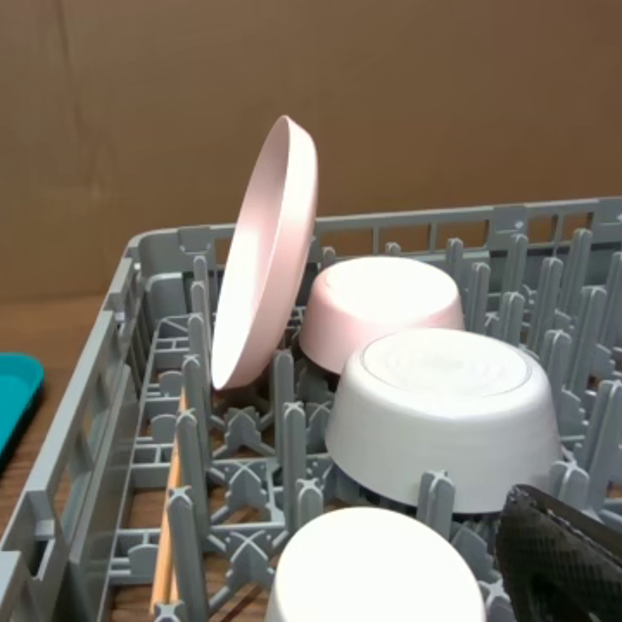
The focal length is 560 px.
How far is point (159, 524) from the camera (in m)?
0.329
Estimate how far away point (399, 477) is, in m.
0.254
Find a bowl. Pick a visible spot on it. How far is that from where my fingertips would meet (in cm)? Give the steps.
Where the fingertips would meet: at (226, 514), depth: about 9.5 cm
Bowl: at (443, 405), depth: about 24.8 cm
Ahead = object depth - fingertip depth = 24.8 - 9.5 = 15.3 cm
Right of the fingertips: about 9.5 cm
Down from the fingertips: about 0.8 cm
Distance = sqrt(ahead^2 + right^2 + down^2) = sqrt(15.3^2 + 9.5^2 + 0.8^2) = 18.0 cm
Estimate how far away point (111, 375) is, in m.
0.346
